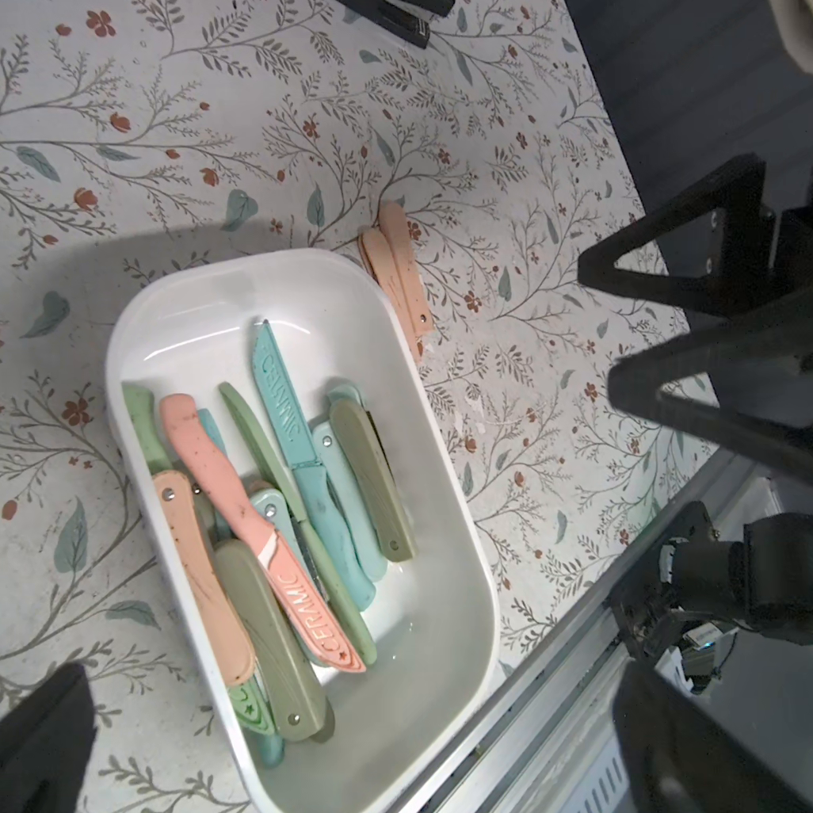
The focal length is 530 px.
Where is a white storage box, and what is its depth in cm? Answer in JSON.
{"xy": [180, 345], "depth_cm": 29.7}
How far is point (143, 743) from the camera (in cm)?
25.0
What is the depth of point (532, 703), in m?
0.389
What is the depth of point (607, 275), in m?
0.255
